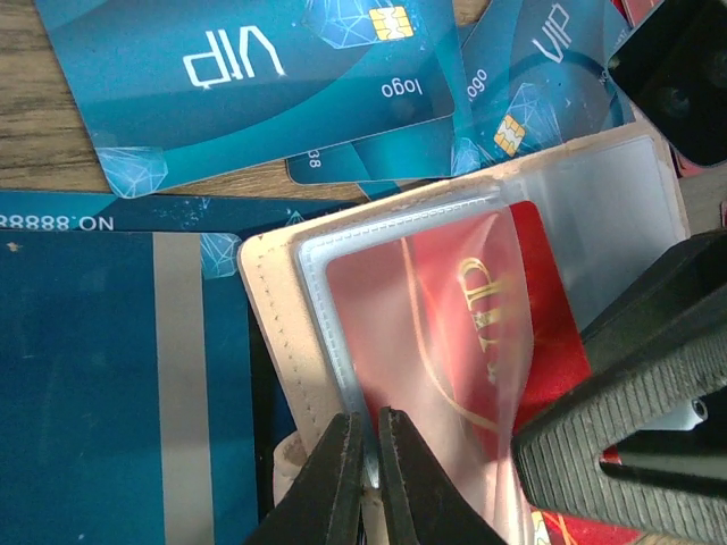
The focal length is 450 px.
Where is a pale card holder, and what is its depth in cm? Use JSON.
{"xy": [632, 176], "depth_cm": 14.9}
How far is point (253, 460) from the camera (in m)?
0.090
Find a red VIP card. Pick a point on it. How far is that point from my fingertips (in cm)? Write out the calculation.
Where the fingertips would meet: pixel (370, 438), depth ≈ 9.5 cm
Red VIP card: pixel (435, 315), depth ≈ 10.6 cm
Ahead = object depth − fingertip depth = 10.6 − 9.5 = 1.1 cm
Right of the fingertips ≈ 1.5 cm
Down from the fingertips ≈ -2.5 cm
Total distance = √(ahead² + right² + down²) = √(1.1² + 1.5² + (-2.5)²) = 3.1 cm
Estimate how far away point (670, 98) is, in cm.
12.3
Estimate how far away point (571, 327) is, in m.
0.115
